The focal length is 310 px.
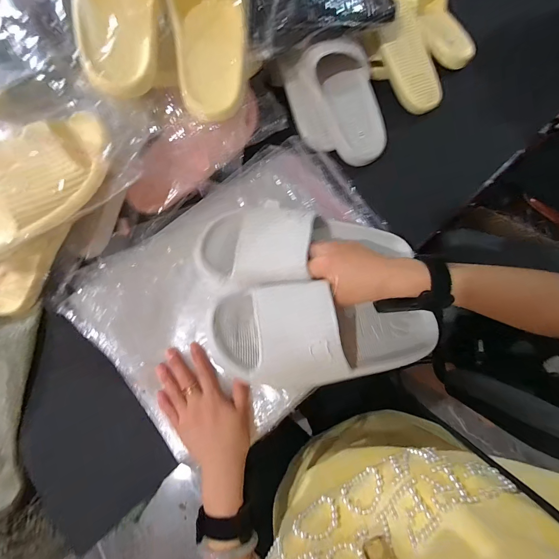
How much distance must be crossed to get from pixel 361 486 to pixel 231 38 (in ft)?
1.73

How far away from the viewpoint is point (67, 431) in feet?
1.57

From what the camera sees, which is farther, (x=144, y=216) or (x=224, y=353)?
(x=144, y=216)

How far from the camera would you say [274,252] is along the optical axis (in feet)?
1.19

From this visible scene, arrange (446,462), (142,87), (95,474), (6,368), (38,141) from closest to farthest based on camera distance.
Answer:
(446,462) → (38,141) → (142,87) → (6,368) → (95,474)

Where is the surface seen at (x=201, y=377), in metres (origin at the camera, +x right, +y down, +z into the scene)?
(-0.102, 0.125, 0.400)

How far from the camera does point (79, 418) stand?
0.50 meters

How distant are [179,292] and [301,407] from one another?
372 millimetres

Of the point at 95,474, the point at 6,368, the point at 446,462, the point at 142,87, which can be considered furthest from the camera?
the point at 95,474

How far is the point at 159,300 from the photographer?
42.4cm

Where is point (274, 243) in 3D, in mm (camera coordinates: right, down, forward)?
(-6, -43, 365)

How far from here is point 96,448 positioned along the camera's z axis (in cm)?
52.2

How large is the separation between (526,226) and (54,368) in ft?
4.11

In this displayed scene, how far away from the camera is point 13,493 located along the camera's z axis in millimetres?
431

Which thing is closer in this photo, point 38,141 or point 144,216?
point 38,141

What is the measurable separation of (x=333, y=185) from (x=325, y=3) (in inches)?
9.40

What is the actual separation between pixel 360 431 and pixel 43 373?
0.47 metres

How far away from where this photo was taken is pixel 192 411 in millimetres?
382

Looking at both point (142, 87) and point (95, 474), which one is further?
point (95, 474)

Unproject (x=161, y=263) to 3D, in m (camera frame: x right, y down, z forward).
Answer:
(-0.167, -0.023, 0.429)

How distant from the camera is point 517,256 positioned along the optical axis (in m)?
0.99

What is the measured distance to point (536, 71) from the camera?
0.79 m

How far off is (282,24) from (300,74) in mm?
88
